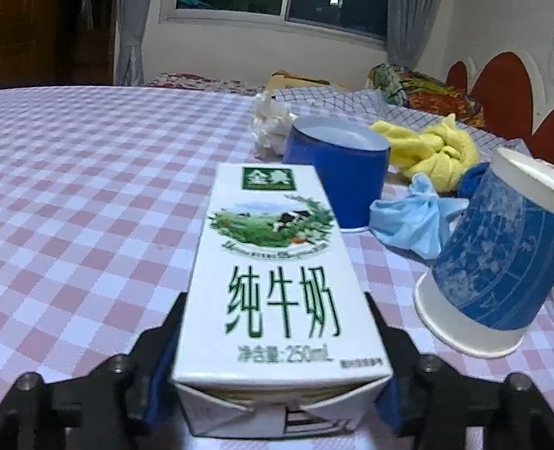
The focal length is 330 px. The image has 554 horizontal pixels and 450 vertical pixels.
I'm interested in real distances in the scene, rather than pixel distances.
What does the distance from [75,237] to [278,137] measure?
176 millimetres

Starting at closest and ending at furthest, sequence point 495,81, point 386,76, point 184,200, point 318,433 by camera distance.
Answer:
point 318,433 → point 184,200 → point 495,81 → point 386,76

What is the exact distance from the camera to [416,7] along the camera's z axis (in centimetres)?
173.3

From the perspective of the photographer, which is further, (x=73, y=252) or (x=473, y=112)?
(x=473, y=112)

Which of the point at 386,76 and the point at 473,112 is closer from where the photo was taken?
the point at 473,112

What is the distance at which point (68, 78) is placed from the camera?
86.63 inches

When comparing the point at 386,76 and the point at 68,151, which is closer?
the point at 68,151

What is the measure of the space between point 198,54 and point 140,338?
2.295 m

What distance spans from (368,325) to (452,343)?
0.256 feet

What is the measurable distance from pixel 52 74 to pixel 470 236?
9.498 feet

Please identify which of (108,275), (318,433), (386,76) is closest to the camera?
(318,433)

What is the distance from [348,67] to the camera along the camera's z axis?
2071 mm

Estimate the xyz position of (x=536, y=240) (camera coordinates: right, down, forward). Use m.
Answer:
(0.106, 0.007, 0.102)

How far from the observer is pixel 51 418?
0.188 feet

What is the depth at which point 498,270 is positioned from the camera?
116 millimetres

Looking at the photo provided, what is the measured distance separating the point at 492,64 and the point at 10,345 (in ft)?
6.643

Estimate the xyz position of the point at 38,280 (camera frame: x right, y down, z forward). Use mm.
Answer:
(-117, 28, 128)

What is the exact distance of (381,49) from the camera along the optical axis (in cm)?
200.3

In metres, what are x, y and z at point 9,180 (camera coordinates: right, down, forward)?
(-0.212, -0.034, 0.194)

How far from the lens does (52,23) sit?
1745 millimetres

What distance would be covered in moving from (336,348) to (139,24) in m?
2.342

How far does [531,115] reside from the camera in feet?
3.524

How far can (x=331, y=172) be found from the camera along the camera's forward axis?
19.4cm
